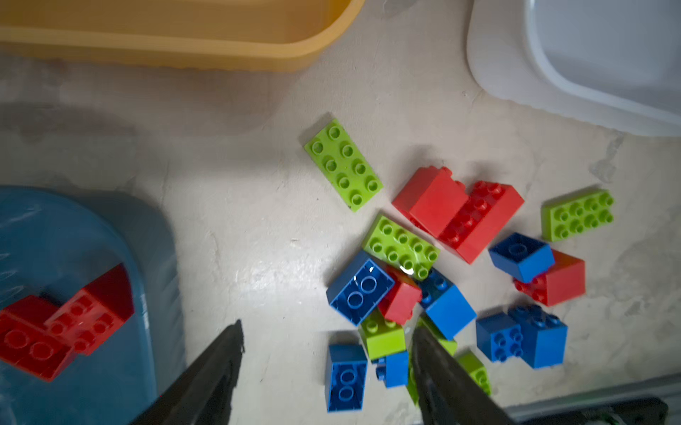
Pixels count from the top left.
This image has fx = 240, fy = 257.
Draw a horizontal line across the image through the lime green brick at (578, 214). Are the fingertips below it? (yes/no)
Yes.
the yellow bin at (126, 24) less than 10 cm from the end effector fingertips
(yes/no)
No.
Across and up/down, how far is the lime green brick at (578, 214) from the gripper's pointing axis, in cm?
Right by 23.6 cm / down by 2.1 cm.
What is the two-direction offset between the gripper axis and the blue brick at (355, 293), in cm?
Right by 2.1 cm / down by 5.9 cm.
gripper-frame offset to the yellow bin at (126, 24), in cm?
Left by 13.4 cm / up by 11.8 cm / forward by 12.7 cm.
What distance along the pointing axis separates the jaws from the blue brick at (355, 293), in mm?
Approx. 81 mm.
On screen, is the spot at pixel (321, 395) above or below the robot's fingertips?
Below.
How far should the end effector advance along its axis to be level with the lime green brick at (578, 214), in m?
Approx. 0.136 m.
